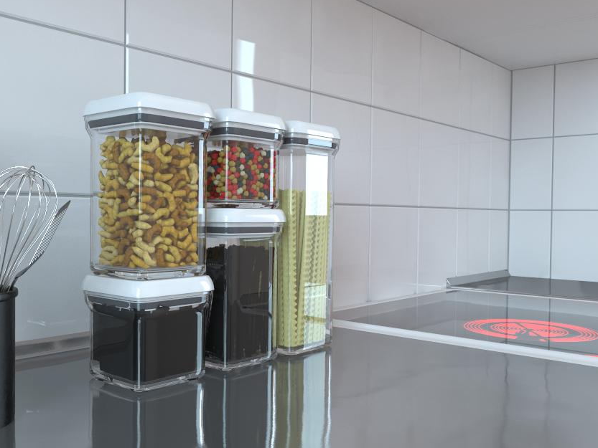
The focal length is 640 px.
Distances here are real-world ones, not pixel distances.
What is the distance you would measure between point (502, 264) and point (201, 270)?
130 centimetres

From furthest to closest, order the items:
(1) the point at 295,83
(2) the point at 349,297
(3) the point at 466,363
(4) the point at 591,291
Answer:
(4) the point at 591,291 > (2) the point at 349,297 > (1) the point at 295,83 > (3) the point at 466,363

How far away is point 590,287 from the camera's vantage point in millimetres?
1474

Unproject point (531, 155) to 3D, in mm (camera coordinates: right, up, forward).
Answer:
(605, 180, 1708)

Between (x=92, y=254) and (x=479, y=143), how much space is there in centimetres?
121

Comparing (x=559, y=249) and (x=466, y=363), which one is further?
(x=559, y=249)

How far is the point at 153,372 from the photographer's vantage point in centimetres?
55

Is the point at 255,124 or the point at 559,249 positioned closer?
the point at 255,124

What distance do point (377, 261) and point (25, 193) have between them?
0.73 metres

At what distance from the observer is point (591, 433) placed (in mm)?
476

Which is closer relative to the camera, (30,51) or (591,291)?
(30,51)

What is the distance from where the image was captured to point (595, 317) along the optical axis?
3.40 ft

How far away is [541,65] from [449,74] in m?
0.37

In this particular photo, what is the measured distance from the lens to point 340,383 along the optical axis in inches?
23.3

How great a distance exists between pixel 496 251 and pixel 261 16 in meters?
1.00

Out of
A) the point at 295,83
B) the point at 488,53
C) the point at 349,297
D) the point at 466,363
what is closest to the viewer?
the point at 466,363

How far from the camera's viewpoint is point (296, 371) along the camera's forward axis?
0.63 m

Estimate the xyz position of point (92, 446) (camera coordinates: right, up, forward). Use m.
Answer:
(-0.14, -0.15, 0.42)

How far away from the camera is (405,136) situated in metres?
1.31

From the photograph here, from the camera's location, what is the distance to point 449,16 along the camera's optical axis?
1.27 m

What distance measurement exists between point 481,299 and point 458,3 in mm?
555

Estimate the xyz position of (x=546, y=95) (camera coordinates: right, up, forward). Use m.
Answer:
(0.63, 0.33, 1.68)

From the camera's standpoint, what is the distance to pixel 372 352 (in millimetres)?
734
